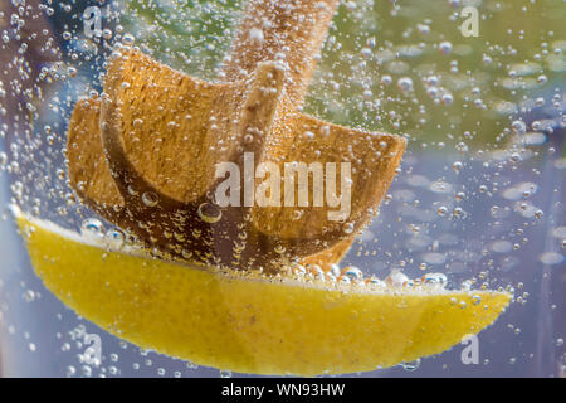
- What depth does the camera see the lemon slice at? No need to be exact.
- From the lens, the lemon slice is about 0.09 metres away.
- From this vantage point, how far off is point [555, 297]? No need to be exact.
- From the viewpoint of this photo, point [555, 297] is 0.10 metres away.
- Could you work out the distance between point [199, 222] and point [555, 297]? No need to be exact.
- The direct distance between point [199, 222] and point [555, 297] works out to 0.04 metres.
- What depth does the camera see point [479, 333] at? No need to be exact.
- The depth at point [479, 333] is 0.10 metres.
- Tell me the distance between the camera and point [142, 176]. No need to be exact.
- Measured from the camera, point [142, 176] is 0.09 metres away.
